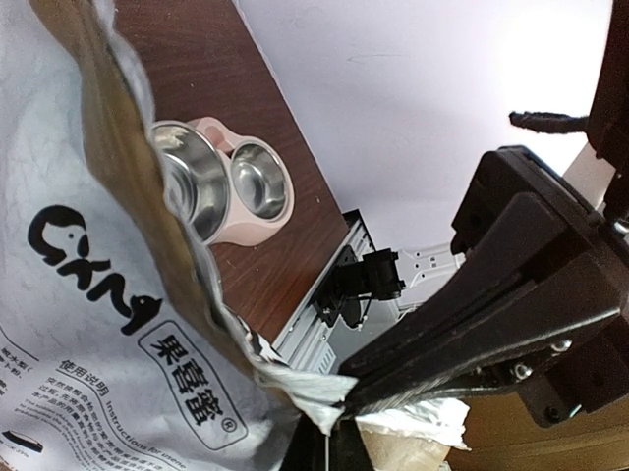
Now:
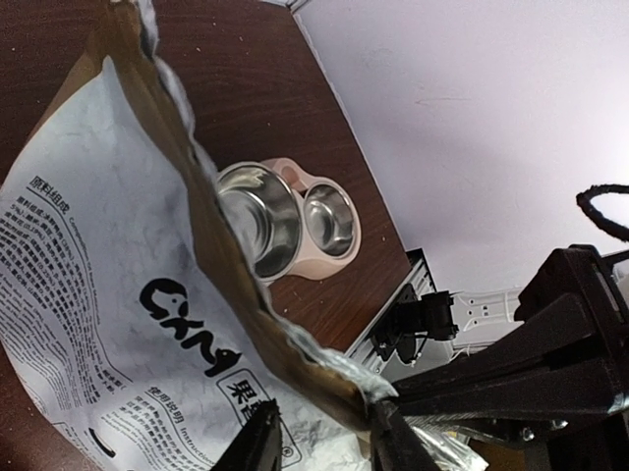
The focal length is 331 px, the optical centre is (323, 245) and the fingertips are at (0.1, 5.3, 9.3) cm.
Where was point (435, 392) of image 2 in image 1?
[405, 357]
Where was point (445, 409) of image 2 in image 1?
[426, 376]
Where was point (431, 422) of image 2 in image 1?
[410, 398]
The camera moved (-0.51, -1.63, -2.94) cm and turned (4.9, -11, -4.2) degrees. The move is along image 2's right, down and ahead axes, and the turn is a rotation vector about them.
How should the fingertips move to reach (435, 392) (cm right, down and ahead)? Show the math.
Match in image 1: (405, 357)
Lens distortion: too large to triangulate
Depth by eye ≈ 9.9 cm
Right of the camera ≈ 3.8 cm
Down from the camera ≈ 4.9 cm
Offset = (right, down, depth) − fingertips = (3.8, 4.9, 9.9) − (0.1, 5.3, 9.3) = (3.7, -0.4, 0.6) cm
Between the fingers? maybe
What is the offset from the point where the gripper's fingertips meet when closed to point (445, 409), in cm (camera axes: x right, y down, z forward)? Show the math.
Match in image 1: (426, 376)
Lens distortion: too large to triangulate
Depth by eye ≈ 9.2 cm
Right of the camera ≈ 3.9 cm
Down from the camera ≈ 5.3 cm
Offset = (right, down, depth) − fingertips = (3.9, 5.3, 9.2) − (0.1, 5.3, 9.3) = (3.8, 0.0, -0.1) cm
Between the fingers? maybe
